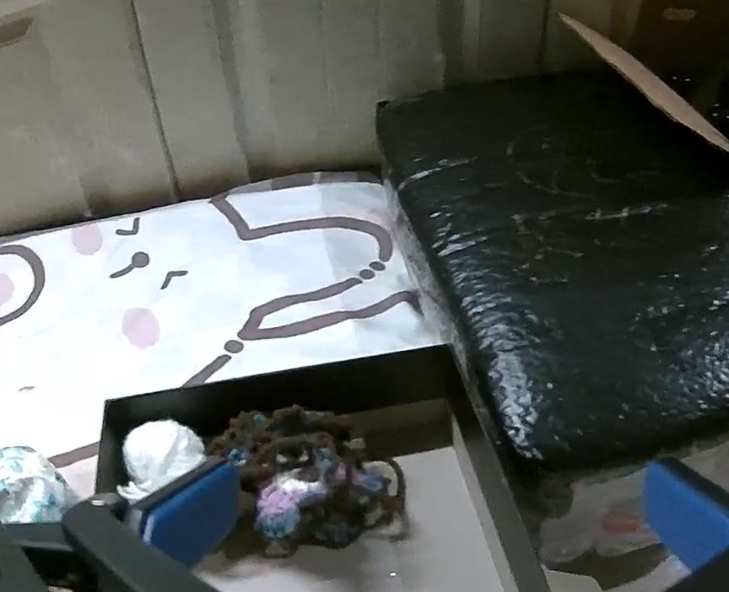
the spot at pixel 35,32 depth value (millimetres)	440
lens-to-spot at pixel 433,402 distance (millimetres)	370
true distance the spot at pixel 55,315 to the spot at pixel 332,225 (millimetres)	248
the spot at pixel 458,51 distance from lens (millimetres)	524
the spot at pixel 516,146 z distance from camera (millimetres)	448
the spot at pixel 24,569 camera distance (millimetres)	68
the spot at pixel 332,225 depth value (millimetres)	531
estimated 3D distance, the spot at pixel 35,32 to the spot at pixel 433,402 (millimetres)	430
